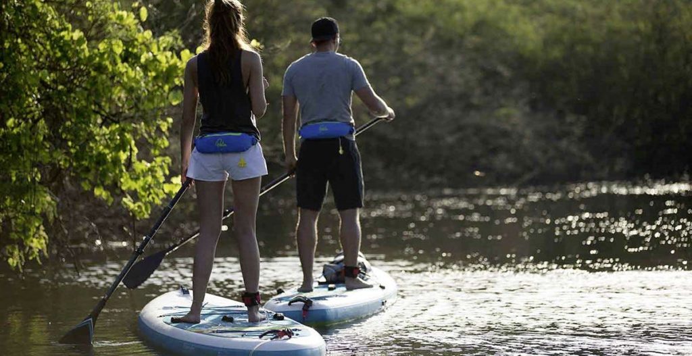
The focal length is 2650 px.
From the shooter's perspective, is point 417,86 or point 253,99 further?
point 417,86

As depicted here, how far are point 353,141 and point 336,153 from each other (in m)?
0.25

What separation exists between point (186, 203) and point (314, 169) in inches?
650

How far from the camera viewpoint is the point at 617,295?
67.8 feet

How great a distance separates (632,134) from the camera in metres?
73.1

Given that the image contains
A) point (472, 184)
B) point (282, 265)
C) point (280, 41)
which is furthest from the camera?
point (472, 184)

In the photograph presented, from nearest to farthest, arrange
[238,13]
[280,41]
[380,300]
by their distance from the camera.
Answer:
[238,13], [380,300], [280,41]

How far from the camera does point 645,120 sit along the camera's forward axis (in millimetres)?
73125

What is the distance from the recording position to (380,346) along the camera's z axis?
16.5m

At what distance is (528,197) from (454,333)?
1429 inches

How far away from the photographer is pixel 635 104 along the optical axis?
74.4 m

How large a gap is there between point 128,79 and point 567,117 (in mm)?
55810

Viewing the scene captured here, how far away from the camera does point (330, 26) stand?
777 inches

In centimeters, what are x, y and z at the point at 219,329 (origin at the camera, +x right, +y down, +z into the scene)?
(-76, 91, 1589)

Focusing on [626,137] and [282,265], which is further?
[626,137]

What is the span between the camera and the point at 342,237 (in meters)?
20.1

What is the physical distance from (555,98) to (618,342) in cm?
6158

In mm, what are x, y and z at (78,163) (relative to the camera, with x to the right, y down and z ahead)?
(-2074, -110, 20531)

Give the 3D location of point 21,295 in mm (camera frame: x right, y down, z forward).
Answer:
(-2750, 998, 22516)

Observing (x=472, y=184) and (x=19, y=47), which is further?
(x=472, y=184)

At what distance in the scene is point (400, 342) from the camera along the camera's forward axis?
16719 millimetres

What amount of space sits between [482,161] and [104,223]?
4120 cm

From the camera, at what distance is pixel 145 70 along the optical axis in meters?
20.5
